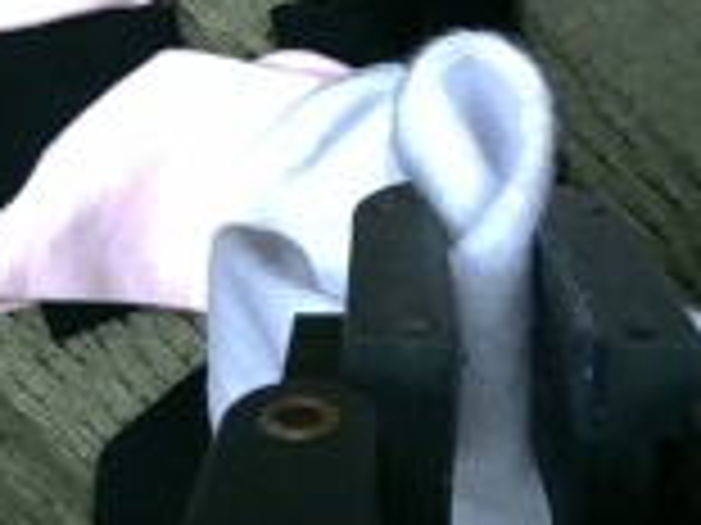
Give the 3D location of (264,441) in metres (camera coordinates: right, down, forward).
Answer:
(-0.006, 0.012, 0.070)

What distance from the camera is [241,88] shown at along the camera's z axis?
29.6cm

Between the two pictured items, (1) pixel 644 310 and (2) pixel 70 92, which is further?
(2) pixel 70 92

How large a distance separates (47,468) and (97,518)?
0.078ft

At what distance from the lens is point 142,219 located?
29.8 cm

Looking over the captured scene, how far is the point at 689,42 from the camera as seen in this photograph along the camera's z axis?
0.740ft

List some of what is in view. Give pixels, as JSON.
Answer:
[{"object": "white sock", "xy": [477, 142]}]

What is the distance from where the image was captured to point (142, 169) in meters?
0.29

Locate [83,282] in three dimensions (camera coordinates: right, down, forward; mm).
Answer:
(-77, 6, 290)

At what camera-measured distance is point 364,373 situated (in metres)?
0.08

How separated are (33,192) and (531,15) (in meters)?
0.16

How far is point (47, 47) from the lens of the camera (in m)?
0.30

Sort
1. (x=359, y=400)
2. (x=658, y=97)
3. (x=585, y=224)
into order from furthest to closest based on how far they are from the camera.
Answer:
(x=658, y=97)
(x=585, y=224)
(x=359, y=400)

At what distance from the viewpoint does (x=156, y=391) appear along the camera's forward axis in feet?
1.05

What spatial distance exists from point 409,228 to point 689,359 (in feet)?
0.10

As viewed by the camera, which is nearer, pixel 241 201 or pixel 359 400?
pixel 359 400

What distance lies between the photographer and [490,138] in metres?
0.11

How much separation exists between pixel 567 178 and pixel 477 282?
0.710 ft
